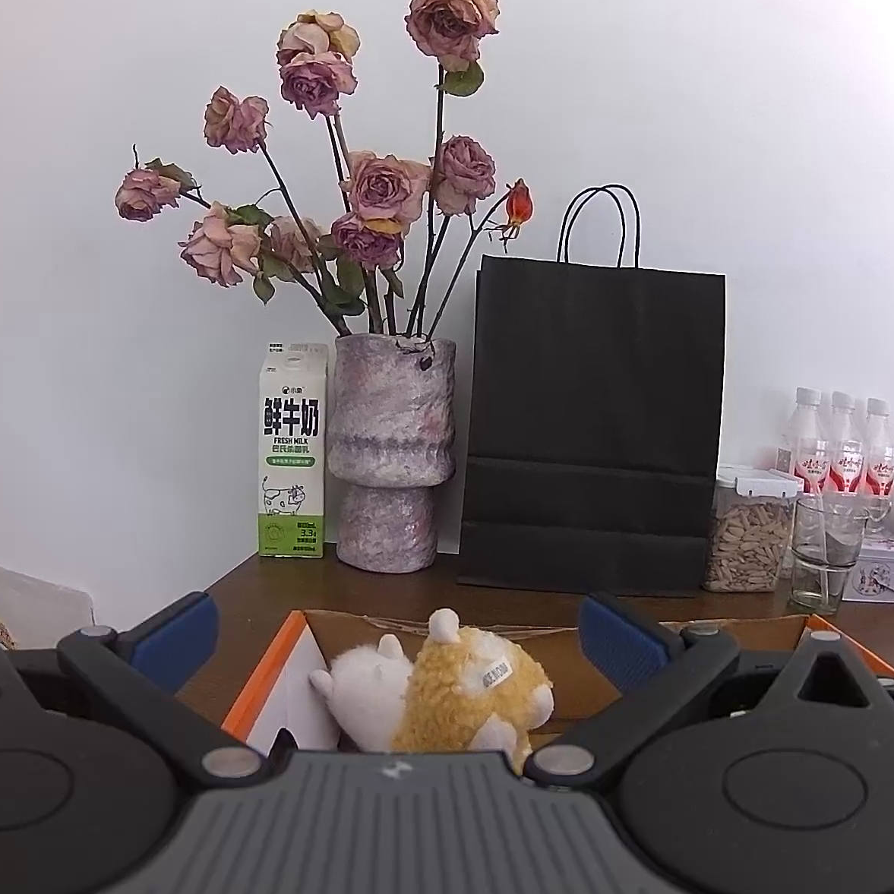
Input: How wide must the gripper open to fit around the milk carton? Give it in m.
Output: 0.071
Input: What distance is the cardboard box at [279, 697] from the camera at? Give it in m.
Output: 0.239
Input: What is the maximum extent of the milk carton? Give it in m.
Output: 0.234
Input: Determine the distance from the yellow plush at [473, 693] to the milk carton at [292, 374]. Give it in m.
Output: 0.457
